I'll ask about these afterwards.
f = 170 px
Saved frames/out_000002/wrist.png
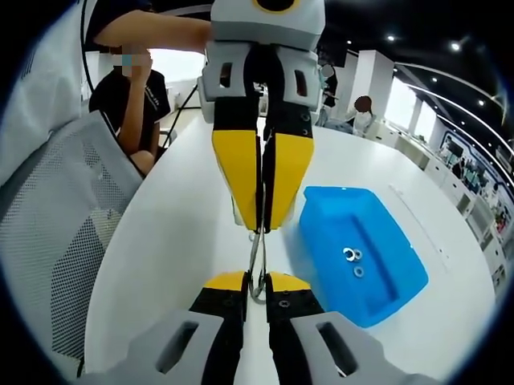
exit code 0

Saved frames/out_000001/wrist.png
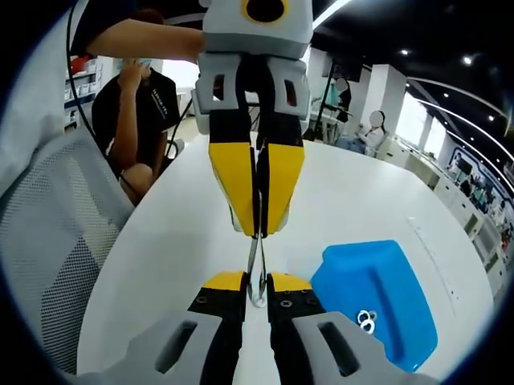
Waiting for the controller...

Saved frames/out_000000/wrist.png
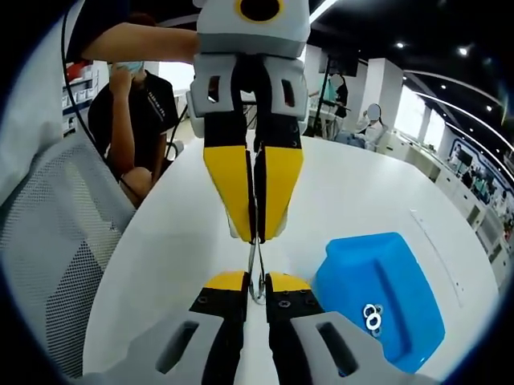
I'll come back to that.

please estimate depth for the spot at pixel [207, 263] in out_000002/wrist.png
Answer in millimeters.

approx. 163 mm

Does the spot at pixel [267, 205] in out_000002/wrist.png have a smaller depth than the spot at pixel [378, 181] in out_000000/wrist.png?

yes

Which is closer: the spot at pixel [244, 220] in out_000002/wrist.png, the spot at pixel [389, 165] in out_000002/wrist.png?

the spot at pixel [244, 220] in out_000002/wrist.png

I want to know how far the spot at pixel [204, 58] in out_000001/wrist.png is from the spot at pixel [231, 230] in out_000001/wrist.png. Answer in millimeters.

approx. 196 mm

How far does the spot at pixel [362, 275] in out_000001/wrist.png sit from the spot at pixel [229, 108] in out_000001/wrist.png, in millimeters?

approx. 238 mm

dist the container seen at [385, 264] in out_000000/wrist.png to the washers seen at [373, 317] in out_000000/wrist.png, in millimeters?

approx. 81 mm

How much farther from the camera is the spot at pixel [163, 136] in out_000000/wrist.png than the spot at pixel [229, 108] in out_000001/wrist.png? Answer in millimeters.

633 mm

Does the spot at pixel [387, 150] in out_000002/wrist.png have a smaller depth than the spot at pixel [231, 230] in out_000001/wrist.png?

no

